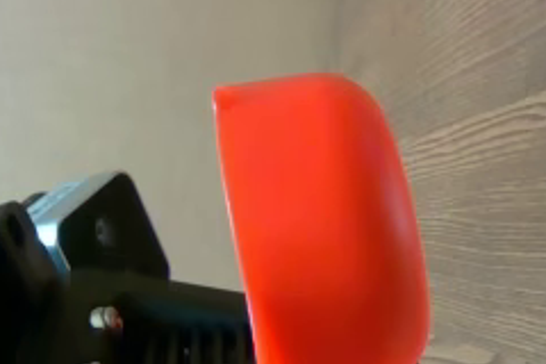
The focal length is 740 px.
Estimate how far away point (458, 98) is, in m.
0.558
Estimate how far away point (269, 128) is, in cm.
11.7
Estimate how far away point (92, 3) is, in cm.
81.6
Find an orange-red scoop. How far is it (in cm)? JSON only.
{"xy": [319, 203], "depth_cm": 11.3}
